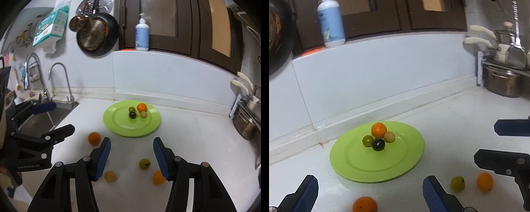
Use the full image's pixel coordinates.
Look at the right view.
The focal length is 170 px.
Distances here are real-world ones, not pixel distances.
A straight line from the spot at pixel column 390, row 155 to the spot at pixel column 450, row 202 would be 293 millimetres long.
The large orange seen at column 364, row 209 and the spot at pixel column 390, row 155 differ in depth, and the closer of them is the large orange seen at column 364, row 209.
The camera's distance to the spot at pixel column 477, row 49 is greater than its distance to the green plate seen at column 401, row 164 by 385 millimetres.
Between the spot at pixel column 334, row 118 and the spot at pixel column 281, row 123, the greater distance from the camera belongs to the spot at pixel column 334, row 118.
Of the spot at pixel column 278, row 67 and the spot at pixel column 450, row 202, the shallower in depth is the spot at pixel column 450, row 202.
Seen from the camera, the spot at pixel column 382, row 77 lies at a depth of 489 millimetres.
